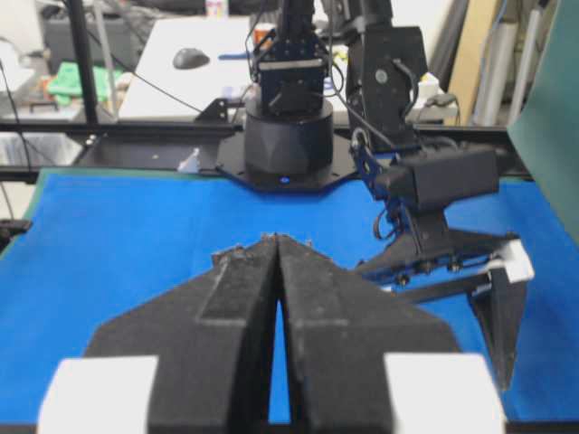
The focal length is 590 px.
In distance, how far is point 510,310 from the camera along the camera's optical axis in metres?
0.439

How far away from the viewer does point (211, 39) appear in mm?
1501

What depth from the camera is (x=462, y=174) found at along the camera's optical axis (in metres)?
0.412

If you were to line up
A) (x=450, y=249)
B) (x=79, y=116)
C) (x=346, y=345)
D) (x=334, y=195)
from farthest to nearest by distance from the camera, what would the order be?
1. (x=79, y=116)
2. (x=334, y=195)
3. (x=450, y=249)
4. (x=346, y=345)

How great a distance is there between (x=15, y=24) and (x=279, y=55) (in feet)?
9.472

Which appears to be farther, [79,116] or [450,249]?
[79,116]

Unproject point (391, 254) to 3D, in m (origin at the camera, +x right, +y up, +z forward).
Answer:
(0.080, -0.022, 0.447)

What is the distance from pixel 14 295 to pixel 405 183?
42.2cm

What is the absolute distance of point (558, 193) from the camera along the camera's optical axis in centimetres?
75.8

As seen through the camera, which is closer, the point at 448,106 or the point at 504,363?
the point at 504,363

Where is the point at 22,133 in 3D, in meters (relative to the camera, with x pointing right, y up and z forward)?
(-0.439, 0.153, 0.978)

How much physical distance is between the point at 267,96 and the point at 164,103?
1.382 feet

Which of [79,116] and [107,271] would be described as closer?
[107,271]

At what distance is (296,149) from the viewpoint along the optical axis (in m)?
0.784

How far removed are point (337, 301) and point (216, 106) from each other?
3.106ft

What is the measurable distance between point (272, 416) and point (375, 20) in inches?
13.48

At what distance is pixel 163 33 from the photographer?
5.071ft

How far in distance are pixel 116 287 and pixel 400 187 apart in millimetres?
339

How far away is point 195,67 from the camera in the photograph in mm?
1311

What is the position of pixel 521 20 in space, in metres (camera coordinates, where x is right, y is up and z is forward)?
(1.022, 0.891, 2.548)

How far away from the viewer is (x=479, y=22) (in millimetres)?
2506

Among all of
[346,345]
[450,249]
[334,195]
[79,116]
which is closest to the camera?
[346,345]

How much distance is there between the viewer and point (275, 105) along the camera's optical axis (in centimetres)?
75.3
